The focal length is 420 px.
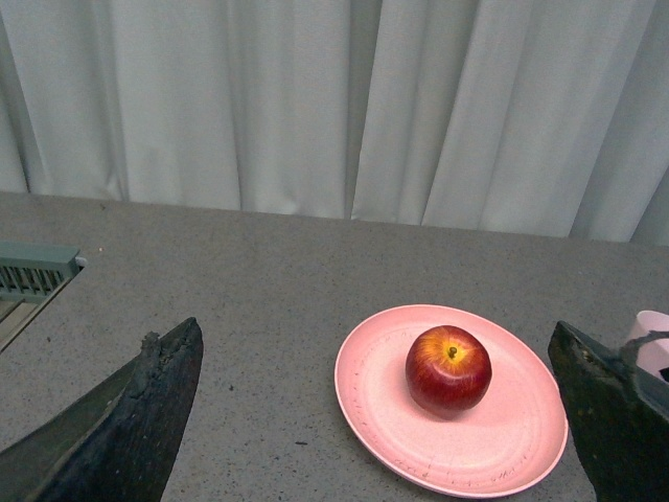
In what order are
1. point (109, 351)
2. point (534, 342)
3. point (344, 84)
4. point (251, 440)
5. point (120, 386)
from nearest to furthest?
point (120, 386) → point (251, 440) → point (109, 351) → point (534, 342) → point (344, 84)

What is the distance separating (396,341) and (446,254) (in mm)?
241

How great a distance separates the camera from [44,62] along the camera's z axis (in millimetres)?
634

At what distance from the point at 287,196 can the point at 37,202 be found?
45.2 cm

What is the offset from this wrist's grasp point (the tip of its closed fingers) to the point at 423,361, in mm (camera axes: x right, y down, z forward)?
(72, 77, 280)

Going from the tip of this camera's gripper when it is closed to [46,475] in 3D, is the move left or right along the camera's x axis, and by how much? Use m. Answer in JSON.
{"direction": "left", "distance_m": 0.050}

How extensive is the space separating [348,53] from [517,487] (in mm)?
574

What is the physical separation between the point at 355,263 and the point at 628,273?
43.8cm

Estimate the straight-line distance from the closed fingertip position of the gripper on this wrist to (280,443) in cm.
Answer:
32.2

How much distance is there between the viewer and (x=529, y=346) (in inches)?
19.93

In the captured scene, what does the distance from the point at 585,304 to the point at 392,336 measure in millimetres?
306

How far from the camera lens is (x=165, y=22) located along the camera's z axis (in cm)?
59.8

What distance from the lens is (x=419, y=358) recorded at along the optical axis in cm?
38.5

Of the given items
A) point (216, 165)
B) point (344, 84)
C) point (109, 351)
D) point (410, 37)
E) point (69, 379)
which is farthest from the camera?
point (216, 165)

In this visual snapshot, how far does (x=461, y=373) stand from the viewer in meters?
0.371

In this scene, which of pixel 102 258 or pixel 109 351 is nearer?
pixel 109 351

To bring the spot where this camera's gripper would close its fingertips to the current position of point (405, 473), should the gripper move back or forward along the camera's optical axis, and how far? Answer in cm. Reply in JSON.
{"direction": "forward", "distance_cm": 23.1}

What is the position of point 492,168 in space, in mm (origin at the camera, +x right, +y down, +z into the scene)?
(264, -147, 691)

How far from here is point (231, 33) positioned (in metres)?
0.609

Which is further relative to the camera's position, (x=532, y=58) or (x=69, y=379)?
(x=532, y=58)

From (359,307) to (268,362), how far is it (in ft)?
0.479

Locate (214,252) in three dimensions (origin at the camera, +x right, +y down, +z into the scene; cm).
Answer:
(-18.2, -0.7, 63.8)

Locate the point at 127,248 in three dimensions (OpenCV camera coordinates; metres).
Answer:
(-0.318, -0.014, 0.637)

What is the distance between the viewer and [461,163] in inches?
26.59

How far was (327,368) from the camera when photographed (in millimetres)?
457

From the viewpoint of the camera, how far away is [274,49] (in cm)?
61.1
